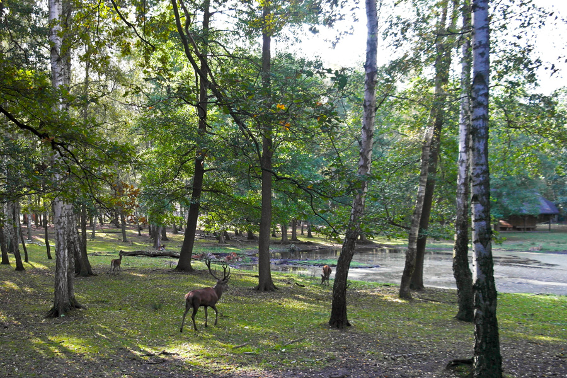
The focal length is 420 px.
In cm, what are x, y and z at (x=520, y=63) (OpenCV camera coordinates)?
(467, -248, 829)

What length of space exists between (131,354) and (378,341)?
4.53 metres

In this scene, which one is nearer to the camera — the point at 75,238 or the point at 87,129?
the point at 87,129

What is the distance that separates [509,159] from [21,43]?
1595cm

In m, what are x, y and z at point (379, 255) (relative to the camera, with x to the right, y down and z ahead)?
(8.07, 5.58, 35.25)

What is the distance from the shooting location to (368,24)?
8.78 metres

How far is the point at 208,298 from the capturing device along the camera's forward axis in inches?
345

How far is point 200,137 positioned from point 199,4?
5.04 m

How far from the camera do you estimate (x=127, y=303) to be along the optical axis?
11.1 meters

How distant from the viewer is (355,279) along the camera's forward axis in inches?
827

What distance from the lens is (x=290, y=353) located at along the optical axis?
7227 millimetres

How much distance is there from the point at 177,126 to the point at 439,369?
12043mm

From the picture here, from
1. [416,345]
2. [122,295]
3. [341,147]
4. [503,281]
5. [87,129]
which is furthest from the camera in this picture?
[503,281]

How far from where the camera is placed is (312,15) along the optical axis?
30.5 ft

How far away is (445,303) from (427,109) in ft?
21.1

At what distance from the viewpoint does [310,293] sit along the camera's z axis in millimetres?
14992

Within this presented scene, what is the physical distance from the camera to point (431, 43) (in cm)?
916

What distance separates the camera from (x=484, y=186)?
533cm

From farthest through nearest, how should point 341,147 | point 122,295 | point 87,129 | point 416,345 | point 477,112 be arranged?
point 341,147, point 122,295, point 416,345, point 87,129, point 477,112

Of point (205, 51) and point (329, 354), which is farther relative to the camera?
point (205, 51)

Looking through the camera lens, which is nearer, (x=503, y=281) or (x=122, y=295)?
(x=122, y=295)

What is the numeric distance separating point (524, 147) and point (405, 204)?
474 cm

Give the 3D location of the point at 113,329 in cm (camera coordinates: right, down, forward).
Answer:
(-342, 282, 842)
